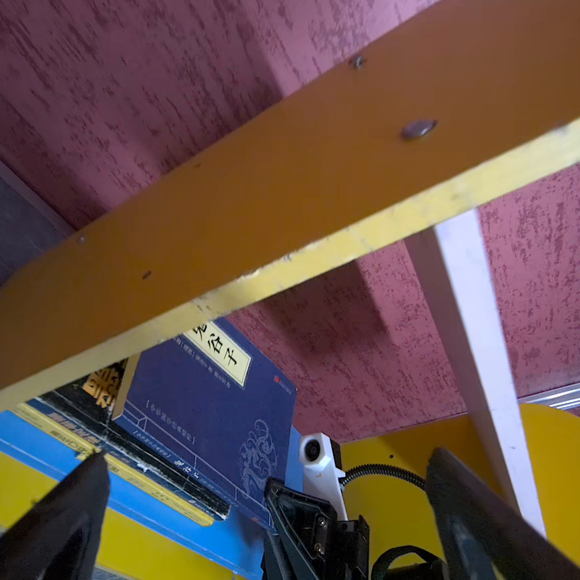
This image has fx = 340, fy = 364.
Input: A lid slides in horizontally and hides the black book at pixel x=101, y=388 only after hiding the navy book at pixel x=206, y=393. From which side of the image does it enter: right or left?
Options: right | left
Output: right
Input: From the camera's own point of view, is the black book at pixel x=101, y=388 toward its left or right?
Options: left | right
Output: left
